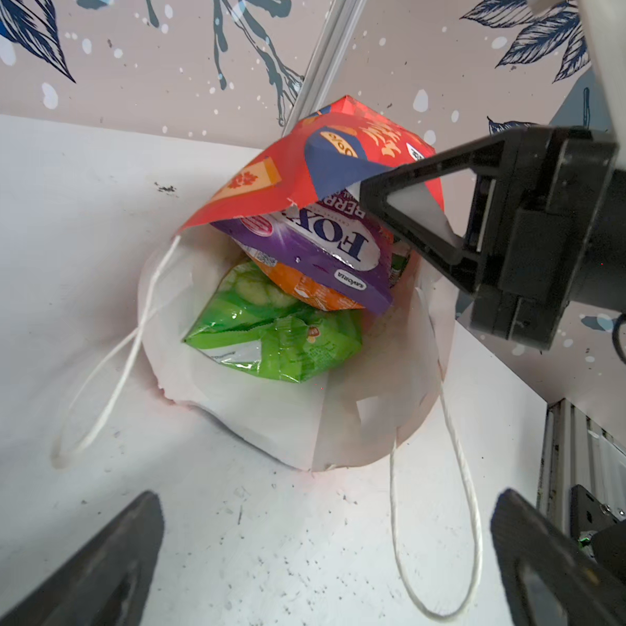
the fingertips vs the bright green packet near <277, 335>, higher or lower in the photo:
lower
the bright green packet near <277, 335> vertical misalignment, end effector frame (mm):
71 down
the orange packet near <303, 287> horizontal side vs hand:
left
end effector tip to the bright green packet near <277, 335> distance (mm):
216
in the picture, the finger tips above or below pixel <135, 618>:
above
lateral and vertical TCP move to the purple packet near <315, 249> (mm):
4 left, 14 up
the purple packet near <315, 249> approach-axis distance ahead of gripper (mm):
163
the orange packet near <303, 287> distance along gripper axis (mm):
181
